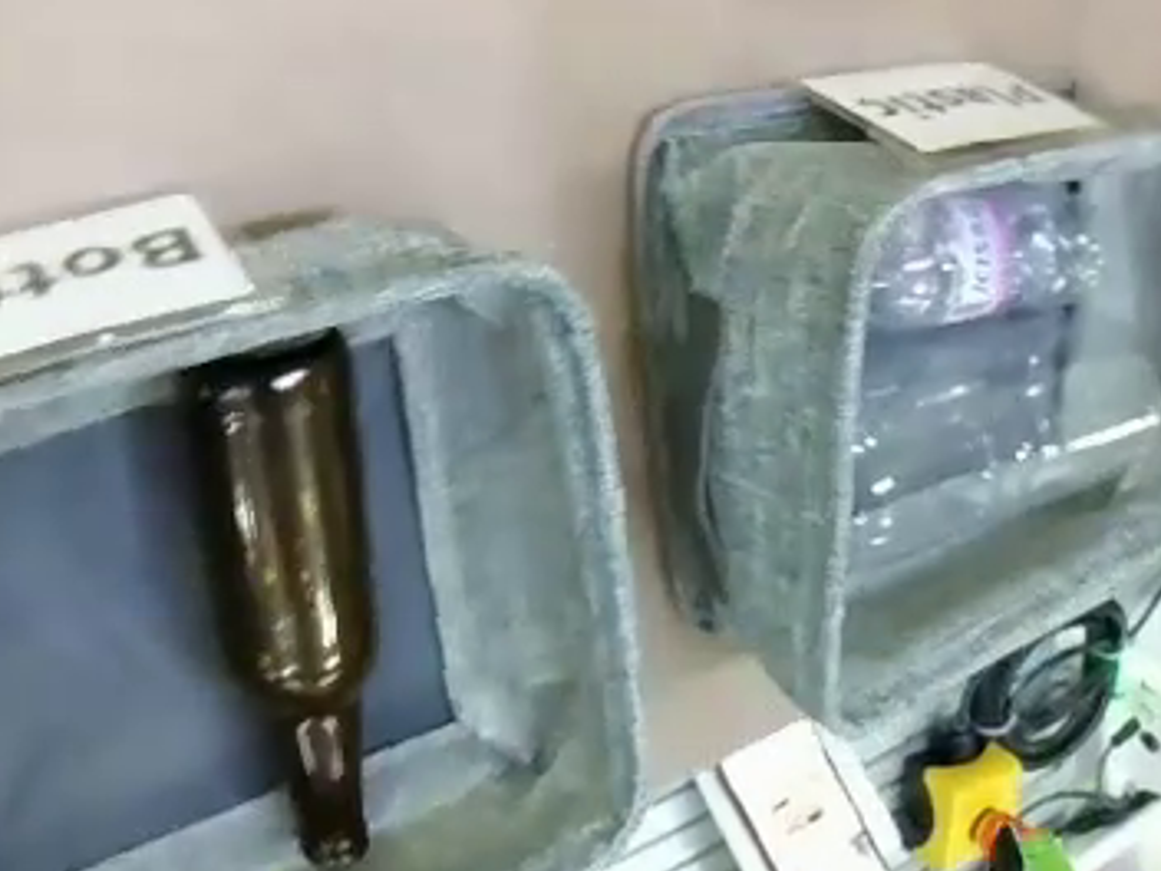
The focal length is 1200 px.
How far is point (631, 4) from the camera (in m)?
0.396
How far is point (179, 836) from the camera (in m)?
0.413
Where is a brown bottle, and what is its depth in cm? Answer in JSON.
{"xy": [275, 414], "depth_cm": 32.9}
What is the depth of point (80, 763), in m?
0.384
